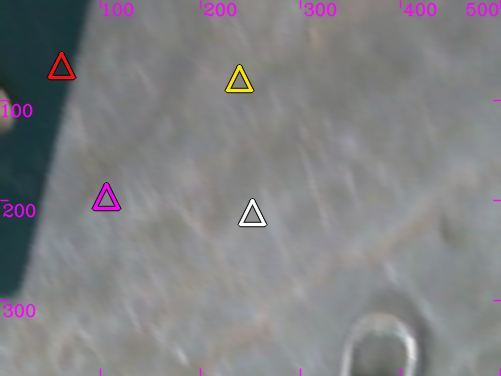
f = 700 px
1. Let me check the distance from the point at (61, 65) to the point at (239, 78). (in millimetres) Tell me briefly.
82 millimeters
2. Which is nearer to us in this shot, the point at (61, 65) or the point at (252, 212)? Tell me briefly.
The point at (252, 212) is closest.
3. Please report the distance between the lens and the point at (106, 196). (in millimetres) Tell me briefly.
Approximately 275 millimeters.
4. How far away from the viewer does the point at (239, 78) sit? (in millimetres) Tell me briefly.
That's 246 millimeters.
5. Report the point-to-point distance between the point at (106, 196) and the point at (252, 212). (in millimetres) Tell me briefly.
They're about 67 millimeters apart.
